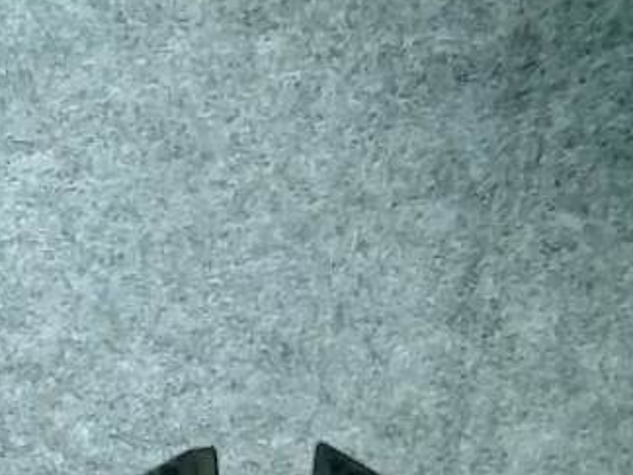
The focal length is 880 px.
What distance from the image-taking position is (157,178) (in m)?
0.23

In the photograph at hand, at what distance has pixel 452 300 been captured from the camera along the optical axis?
224mm

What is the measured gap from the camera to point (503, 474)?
22.9cm

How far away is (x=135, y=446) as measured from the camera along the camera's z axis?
0.797 ft

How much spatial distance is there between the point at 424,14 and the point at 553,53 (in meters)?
0.03

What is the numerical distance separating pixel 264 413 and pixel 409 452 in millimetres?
40

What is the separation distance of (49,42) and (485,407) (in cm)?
14.5

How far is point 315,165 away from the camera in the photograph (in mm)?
223

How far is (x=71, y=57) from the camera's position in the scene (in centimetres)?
22.6

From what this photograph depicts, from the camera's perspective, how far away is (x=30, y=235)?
236mm

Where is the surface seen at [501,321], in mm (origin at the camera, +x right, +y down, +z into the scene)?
(46, 21, 224)

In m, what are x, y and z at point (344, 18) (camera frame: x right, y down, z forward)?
(0.007, -0.052, 0.216)

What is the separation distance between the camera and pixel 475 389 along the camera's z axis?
8.95 inches

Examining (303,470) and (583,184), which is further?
(303,470)

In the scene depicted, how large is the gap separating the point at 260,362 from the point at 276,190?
0.152 feet

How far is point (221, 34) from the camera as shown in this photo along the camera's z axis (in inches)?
8.67

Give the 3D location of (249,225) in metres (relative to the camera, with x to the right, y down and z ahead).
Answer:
(-0.017, -0.003, 0.227)

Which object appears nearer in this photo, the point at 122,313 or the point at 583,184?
the point at 583,184

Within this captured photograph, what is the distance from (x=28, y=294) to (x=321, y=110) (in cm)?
9.4

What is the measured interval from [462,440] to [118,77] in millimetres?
129
